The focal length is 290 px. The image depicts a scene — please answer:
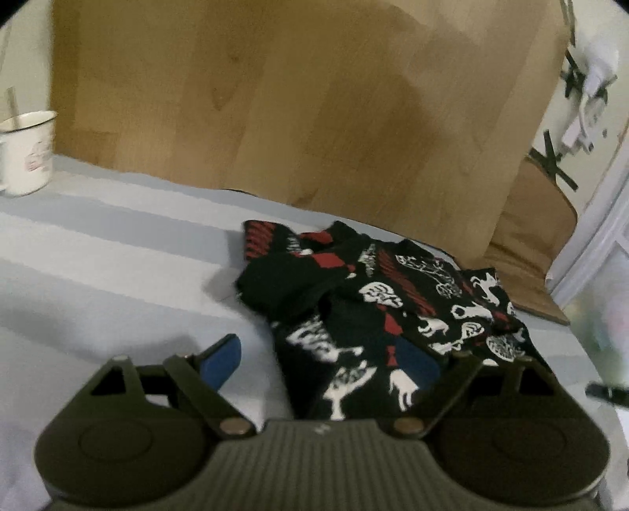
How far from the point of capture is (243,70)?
28.6cm

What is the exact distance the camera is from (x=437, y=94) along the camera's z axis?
0.33 metres

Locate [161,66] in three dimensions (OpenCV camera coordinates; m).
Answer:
(-0.193, -0.245, 0.254)

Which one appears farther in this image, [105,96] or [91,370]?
[105,96]

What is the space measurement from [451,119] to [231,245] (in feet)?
1.15

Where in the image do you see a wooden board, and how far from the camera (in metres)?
[298, 102], 0.328 metres

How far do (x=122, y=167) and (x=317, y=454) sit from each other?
42.8cm

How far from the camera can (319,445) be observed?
0.174 feet

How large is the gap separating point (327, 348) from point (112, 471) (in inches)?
6.55

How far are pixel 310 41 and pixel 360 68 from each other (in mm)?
72

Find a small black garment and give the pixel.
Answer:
(377,302)

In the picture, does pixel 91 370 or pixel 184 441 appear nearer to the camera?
pixel 184 441

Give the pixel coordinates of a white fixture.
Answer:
(585, 90)

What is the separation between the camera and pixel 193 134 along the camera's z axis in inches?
12.94

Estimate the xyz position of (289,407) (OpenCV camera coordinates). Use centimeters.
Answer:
(-2.0, 9.0, 17.5)

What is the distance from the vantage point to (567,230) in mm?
533

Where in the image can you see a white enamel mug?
(28, 153)

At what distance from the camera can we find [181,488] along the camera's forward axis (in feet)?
0.12

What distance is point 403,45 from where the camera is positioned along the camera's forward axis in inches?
11.08

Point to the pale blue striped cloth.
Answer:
[117, 251]

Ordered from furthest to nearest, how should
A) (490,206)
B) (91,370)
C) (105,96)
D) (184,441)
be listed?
1. (490,206)
2. (105,96)
3. (91,370)
4. (184,441)

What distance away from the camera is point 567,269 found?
0.58 metres
